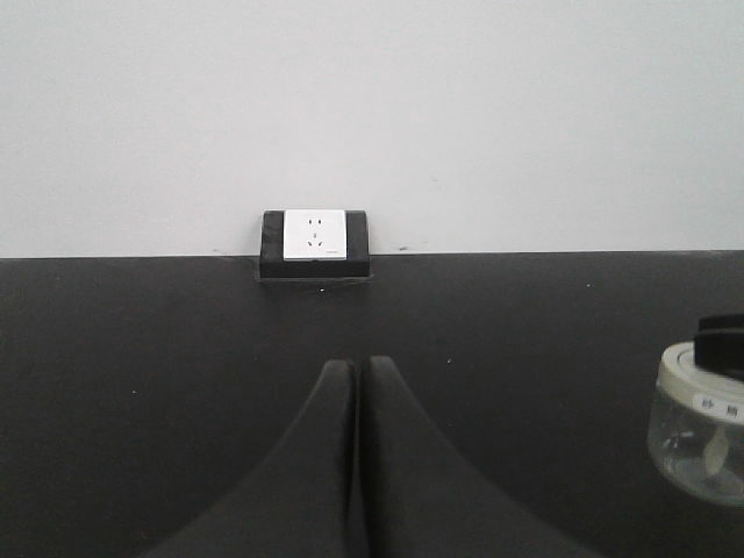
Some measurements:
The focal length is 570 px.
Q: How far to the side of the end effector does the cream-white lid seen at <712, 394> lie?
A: It comes to 21.0 centimetres to the right.
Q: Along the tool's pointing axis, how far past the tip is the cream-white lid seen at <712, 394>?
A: Something like 17.8 centimetres.
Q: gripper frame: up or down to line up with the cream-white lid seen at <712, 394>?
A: Move the gripper down.
